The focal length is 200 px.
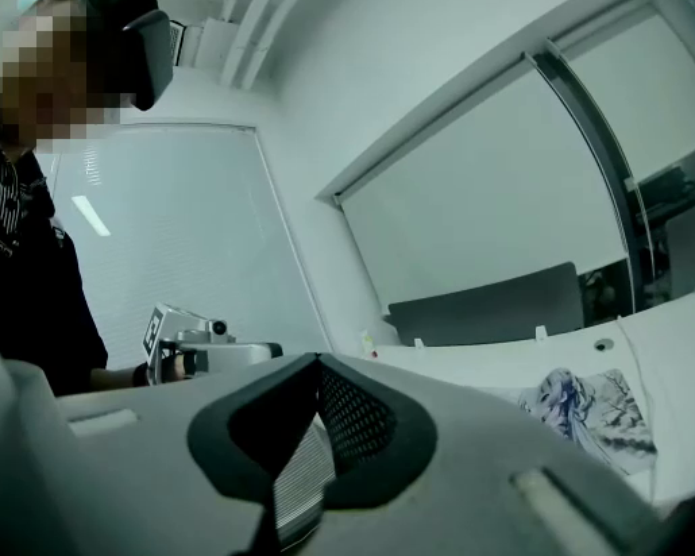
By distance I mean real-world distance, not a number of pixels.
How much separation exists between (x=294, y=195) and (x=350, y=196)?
12.98 inches

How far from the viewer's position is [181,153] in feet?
2.273

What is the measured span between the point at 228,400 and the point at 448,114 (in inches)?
41.41

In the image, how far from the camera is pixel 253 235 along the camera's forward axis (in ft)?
2.942

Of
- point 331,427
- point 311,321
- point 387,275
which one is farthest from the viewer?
point 387,275

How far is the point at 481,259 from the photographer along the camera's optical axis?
0.804m

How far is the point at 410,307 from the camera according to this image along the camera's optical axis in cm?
93.0

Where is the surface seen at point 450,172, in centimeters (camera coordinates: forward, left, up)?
(76.2, -44.8, 43.8)

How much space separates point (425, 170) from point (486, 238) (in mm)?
393

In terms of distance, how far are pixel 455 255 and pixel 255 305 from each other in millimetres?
921

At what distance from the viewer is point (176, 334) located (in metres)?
0.181

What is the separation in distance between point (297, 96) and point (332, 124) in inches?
17.02

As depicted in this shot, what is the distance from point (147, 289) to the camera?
0.568 meters

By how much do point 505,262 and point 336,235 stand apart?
87.8 cm

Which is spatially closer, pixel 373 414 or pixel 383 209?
pixel 373 414

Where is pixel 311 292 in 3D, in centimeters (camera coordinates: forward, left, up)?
(104.8, 18.8, -7.6)

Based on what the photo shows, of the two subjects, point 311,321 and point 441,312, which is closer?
point 441,312

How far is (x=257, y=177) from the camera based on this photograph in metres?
0.959

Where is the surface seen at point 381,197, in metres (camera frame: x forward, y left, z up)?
(1.024, -0.185, 0.421)

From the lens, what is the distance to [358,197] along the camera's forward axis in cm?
111.9

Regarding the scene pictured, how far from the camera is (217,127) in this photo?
83.0cm

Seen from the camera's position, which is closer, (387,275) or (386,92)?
(386,92)

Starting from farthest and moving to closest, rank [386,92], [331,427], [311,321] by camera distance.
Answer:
[311,321] → [386,92] → [331,427]
